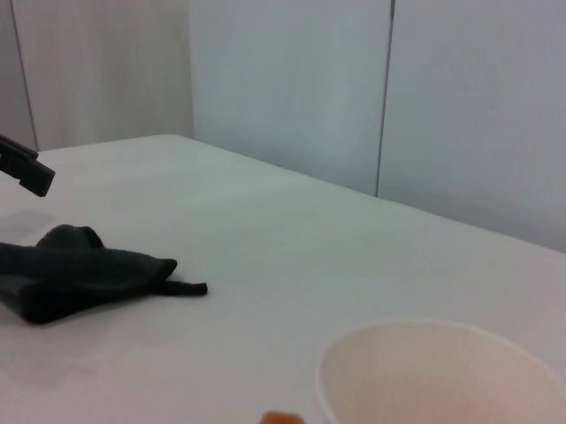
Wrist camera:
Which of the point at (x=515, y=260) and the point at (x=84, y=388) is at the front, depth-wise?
the point at (x=84, y=388)

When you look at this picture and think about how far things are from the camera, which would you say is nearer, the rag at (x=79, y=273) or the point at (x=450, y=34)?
the rag at (x=79, y=273)

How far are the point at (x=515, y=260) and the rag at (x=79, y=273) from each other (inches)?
12.7 inches

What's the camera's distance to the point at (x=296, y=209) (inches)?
20.7 inches

